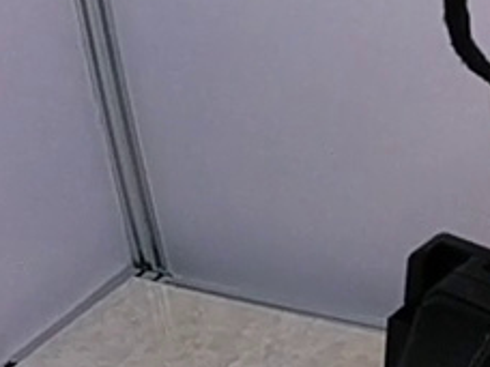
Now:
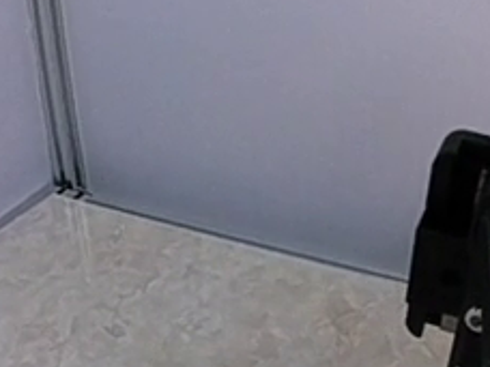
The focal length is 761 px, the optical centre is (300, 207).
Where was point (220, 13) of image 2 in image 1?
[284, 90]
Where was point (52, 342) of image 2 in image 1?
out of view
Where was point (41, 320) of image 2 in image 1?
out of view
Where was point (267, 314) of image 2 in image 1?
out of view
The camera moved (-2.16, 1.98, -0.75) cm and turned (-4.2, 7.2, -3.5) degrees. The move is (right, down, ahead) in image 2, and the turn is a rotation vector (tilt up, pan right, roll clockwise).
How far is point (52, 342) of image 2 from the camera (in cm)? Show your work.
In image 1: out of view, so can't triangulate
Depth by eye ≈ 65.5 cm
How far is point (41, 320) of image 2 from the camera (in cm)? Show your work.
In image 1: out of view, so can't triangulate
Depth by eye ≈ 68.2 cm
